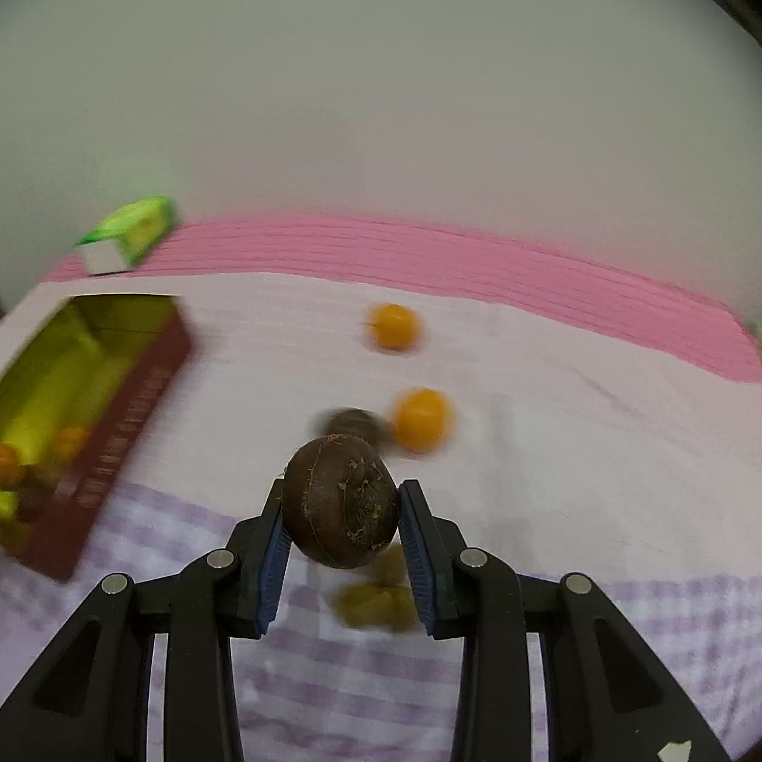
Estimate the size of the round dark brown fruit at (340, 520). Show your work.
Real span ≈ 4.1 cm
Endpoints: (340, 435), (340, 568)
Span in the image = 568 − 435 = 133 px
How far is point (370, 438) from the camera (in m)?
0.206
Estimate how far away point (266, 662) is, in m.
0.147
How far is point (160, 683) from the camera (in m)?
0.133
